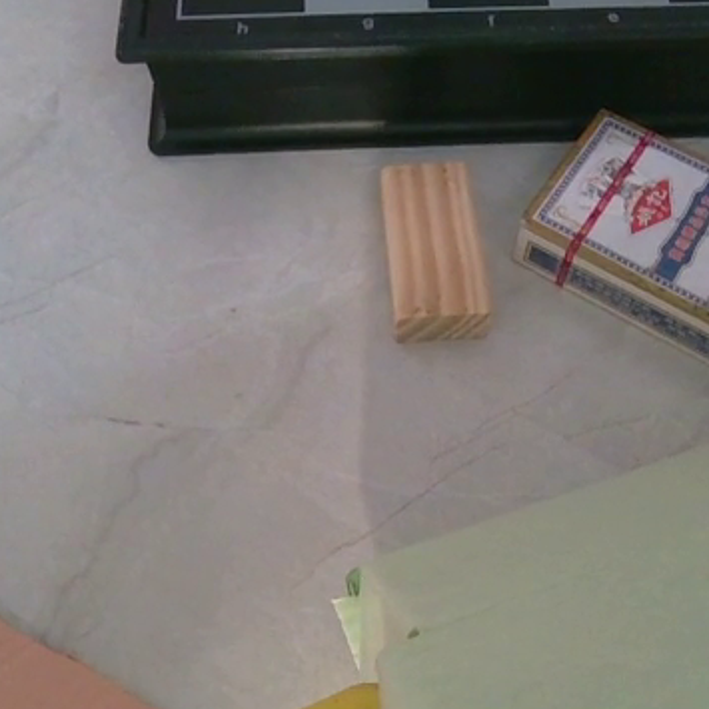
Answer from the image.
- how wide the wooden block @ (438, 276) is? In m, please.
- 0.030 m
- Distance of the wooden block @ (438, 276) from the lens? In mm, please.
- 241 mm
